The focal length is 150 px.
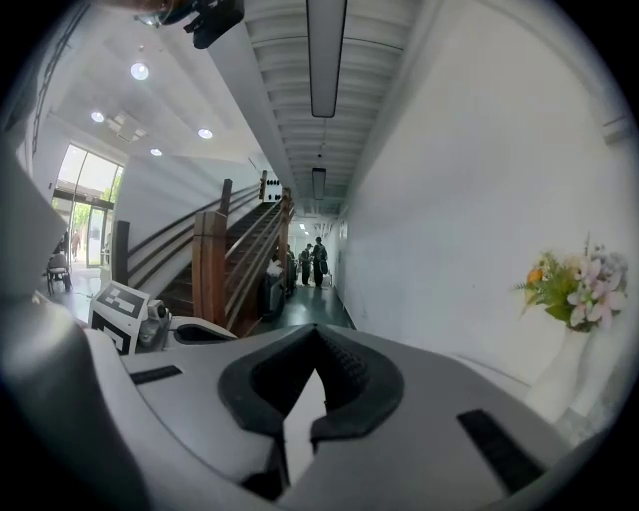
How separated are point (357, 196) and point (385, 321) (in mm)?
1823

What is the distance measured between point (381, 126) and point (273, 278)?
2358mm

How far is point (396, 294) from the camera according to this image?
0.984 metres

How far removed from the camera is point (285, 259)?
291.1cm

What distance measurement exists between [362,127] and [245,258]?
201.3 centimetres

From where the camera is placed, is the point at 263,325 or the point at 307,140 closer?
the point at 307,140

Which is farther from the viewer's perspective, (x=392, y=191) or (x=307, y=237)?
(x=307, y=237)

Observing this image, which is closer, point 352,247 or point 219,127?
point 352,247

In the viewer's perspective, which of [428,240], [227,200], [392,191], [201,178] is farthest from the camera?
[227,200]

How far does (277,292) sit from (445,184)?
238.4 cm

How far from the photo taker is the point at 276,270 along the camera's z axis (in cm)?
235.2

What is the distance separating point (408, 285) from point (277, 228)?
7.564 feet

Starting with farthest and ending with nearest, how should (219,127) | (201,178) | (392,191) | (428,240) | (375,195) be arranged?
(219,127) > (201,178) > (375,195) > (392,191) > (428,240)

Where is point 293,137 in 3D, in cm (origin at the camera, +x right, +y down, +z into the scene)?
(-34.9, -157.6, 170.3)

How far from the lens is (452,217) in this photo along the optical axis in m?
0.509

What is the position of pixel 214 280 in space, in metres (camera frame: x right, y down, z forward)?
(-0.659, 0.160, 0.839)

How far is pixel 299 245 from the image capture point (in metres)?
4.652

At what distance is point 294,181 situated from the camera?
2.831m

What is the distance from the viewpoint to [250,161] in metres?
5.354

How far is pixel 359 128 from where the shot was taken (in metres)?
1.479

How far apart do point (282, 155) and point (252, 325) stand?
2.361m

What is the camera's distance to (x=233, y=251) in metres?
1.171

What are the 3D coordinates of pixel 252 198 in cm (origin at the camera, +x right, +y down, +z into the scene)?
(-193.5, -164.1, 401.2)
